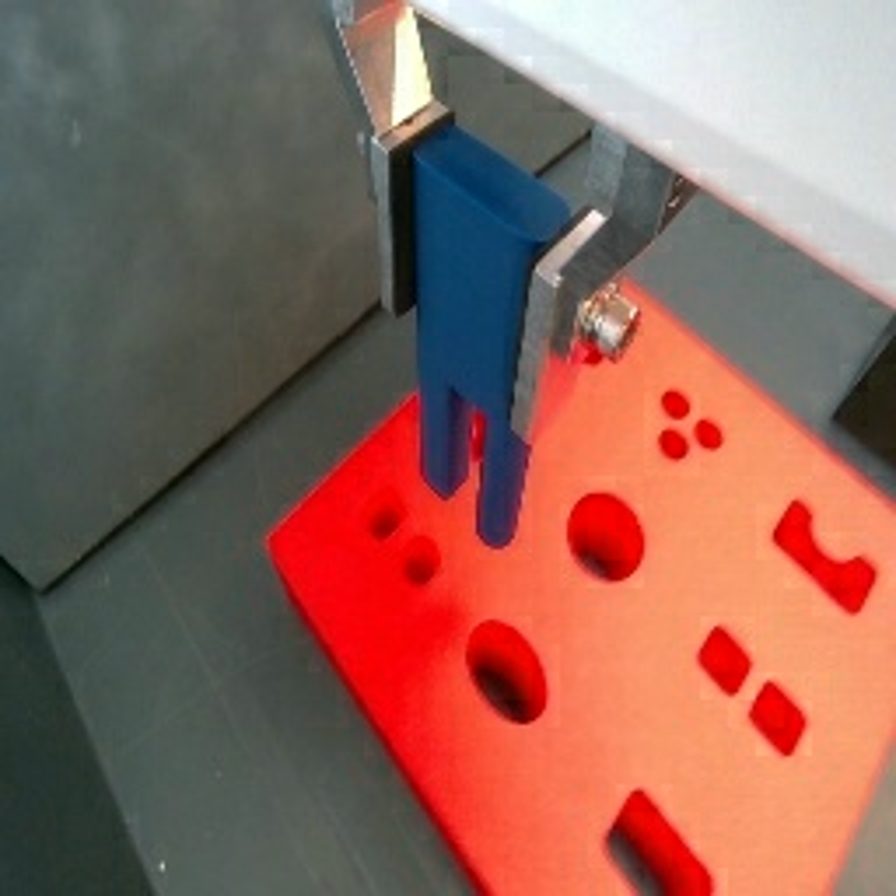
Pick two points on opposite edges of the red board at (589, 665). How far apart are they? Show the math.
Physical span ≈ 24.2 cm
Opposite edges: (410, 781), (866, 487)
Apparent span = √((866 - 410)² + (781 - 487)²) = 543 px
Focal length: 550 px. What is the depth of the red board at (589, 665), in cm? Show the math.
Depth = focal length × physical span / apparent span = 550 × 24.2 / 543 = 24.5 cm
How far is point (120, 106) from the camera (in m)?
0.287
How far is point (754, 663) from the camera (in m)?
0.231
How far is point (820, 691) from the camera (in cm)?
22.6
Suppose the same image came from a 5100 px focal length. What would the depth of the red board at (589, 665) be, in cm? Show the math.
Depth = focal length × physical span / apparent span = 5100 × 24.2 / 543 = 227.3 cm
